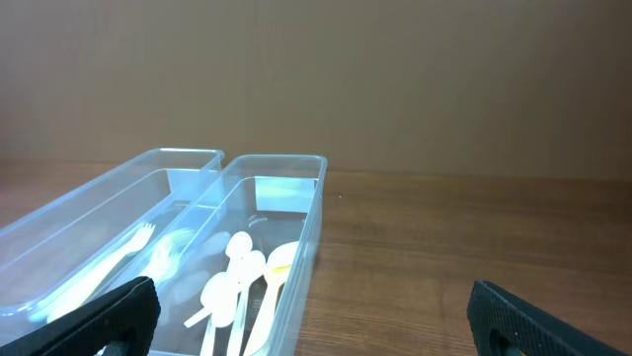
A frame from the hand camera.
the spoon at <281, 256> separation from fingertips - 29.6 centimeters
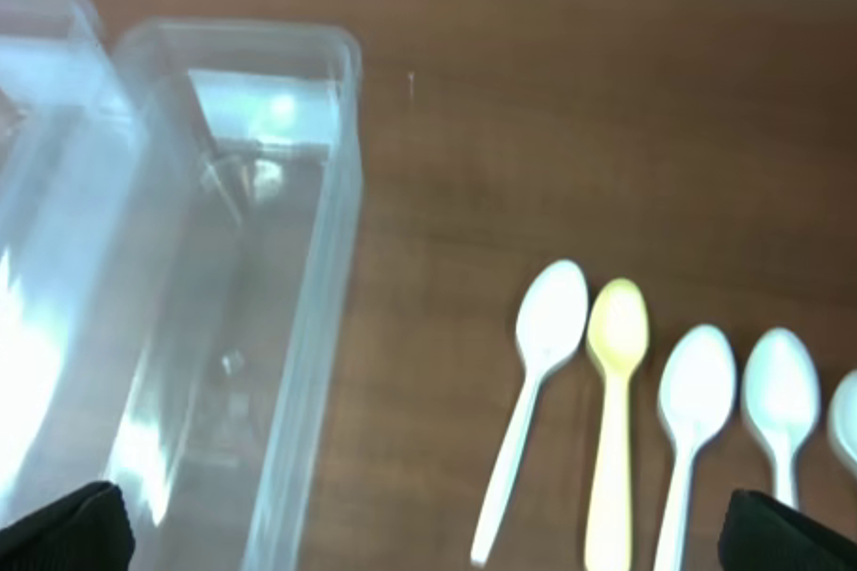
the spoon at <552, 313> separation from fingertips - 26.5 centimeters
